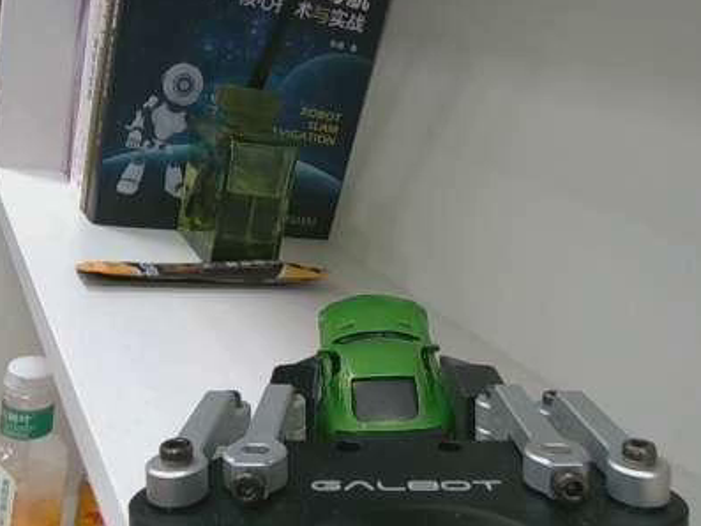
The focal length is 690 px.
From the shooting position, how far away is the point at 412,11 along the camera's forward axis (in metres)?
0.484

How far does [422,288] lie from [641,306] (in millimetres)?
166

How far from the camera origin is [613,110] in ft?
1.130

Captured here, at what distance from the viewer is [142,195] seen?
49.2cm

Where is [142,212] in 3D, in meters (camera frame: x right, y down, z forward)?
(-0.150, -0.037, 0.497)

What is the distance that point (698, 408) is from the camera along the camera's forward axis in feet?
1.015

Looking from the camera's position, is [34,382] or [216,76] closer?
[216,76]

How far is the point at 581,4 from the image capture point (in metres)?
0.361

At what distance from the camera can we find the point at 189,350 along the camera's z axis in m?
0.334

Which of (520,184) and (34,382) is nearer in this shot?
(520,184)

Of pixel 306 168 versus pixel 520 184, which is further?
pixel 306 168

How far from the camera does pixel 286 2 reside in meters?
0.415

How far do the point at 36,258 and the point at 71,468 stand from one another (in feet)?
0.997

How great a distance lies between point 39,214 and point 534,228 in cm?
33.5

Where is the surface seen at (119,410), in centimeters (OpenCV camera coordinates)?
(-9.0, 5.7, 27.1)

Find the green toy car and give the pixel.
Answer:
(378, 362)

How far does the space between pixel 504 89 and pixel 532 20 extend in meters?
0.042

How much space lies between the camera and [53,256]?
0.413m
